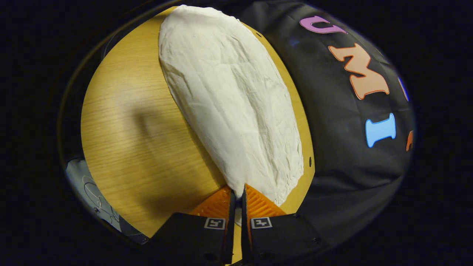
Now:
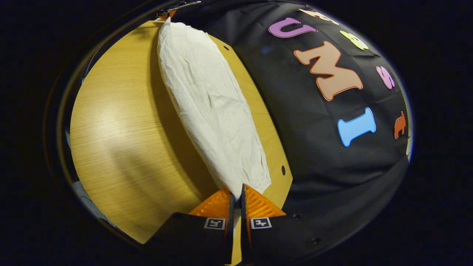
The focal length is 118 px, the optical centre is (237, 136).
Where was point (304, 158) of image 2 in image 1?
[330, 153]
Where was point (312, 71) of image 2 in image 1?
[346, 68]
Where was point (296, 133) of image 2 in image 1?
[326, 127]
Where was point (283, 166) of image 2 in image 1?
[310, 157]
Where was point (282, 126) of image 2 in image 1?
[314, 118]
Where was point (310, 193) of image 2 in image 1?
[328, 189]
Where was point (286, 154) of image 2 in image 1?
[313, 146]
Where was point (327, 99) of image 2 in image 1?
[358, 97]
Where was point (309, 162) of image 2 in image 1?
[333, 157]
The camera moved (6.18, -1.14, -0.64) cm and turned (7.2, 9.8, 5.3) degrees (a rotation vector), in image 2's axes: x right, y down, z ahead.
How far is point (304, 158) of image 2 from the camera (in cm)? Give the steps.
Match in image 1: (330, 153)
Lens distortion: too large to triangulate
Estimated depth ≈ 59.9 cm
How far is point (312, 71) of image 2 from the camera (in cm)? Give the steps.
Match in image 1: (346, 68)
Lens distortion: too large to triangulate
Estimated depth ≈ 44.4 cm
